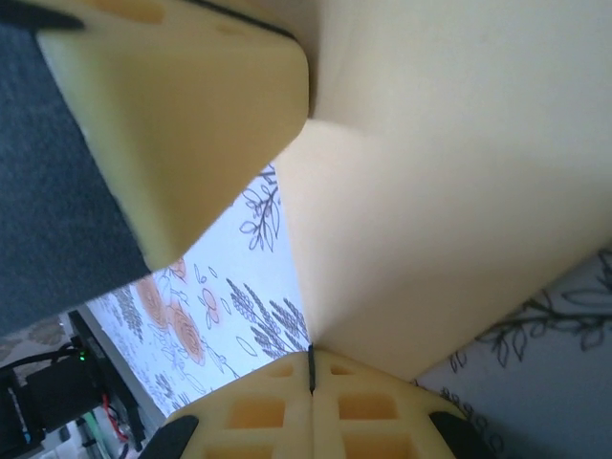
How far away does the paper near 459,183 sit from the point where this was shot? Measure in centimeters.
5.4 centimeters

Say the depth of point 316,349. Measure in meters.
0.094 meters

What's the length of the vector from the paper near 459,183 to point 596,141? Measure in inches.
0.7 inches

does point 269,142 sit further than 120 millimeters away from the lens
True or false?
false

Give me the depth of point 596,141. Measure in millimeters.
41 millimeters

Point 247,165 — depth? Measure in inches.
2.4 inches

